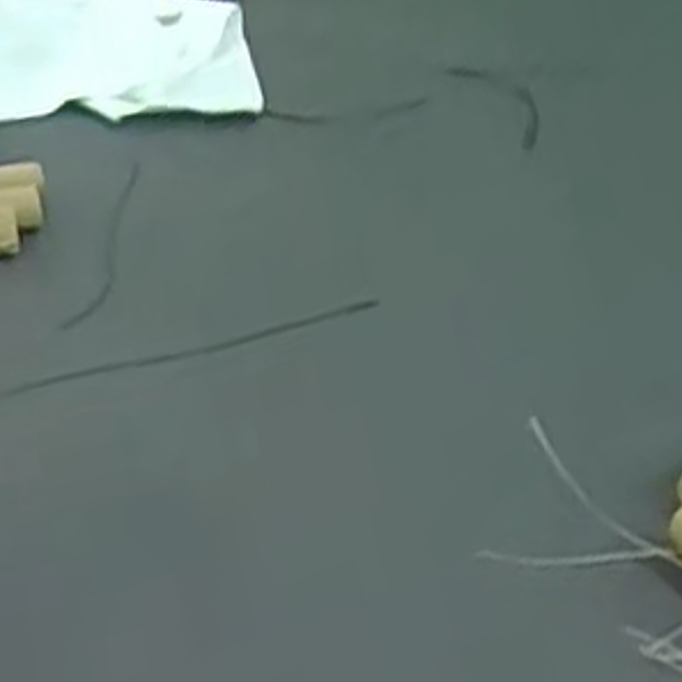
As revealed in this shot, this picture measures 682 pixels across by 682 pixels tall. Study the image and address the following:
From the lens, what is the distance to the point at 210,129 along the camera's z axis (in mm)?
469

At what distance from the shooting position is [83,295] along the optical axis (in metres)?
0.367

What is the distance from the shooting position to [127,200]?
1.380 feet

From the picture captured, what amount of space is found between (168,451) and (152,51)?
0.203 metres

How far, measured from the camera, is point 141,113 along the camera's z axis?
476mm

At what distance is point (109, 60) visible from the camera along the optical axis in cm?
51.4

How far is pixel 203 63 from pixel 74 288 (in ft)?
0.543

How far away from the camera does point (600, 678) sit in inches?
9.88

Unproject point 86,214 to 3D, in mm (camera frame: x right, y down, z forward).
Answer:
(-67, -33, 409)

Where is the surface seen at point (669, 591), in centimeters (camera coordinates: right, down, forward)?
(5.8, 4.4, 27.4)

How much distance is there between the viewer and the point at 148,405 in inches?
13.33

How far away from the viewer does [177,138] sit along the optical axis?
464 mm

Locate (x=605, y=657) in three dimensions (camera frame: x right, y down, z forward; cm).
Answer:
(4.4, 5.2, 25.6)

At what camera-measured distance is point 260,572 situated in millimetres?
380
